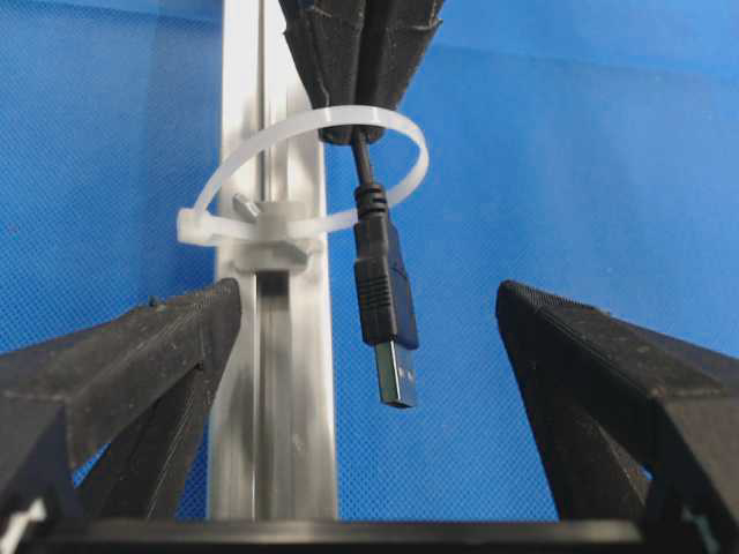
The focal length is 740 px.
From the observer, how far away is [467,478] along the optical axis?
20.0 centimetres

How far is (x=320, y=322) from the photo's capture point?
0.184 metres

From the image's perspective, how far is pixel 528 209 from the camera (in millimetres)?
243

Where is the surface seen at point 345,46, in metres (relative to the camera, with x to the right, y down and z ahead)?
(-0.002, -0.047, 0.154)

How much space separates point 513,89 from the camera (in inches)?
10.44

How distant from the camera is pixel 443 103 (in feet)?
0.844

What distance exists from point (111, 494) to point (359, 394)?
99 mm

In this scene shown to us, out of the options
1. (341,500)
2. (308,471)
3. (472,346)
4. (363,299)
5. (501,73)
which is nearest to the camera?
(363,299)

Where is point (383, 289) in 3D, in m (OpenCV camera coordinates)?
(0.005, 0.003, 0.144)

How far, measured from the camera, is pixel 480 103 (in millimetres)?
260

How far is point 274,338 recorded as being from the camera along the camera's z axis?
0.183 meters

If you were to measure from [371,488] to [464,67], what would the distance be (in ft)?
0.505

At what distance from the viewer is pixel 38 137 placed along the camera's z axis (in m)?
0.226

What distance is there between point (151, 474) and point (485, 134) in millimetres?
175

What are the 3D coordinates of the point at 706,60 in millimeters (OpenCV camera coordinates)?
(138, -84, 288)

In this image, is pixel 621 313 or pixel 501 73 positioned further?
pixel 501 73

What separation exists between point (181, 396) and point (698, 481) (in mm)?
87

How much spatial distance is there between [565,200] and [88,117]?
158 millimetres

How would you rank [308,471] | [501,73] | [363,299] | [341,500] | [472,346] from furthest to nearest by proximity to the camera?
[501,73]
[472,346]
[341,500]
[308,471]
[363,299]

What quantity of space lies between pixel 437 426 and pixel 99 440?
128 mm

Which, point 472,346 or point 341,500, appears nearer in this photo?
point 341,500

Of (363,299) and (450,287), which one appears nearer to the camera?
(363,299)

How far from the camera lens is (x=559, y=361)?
11.8 cm
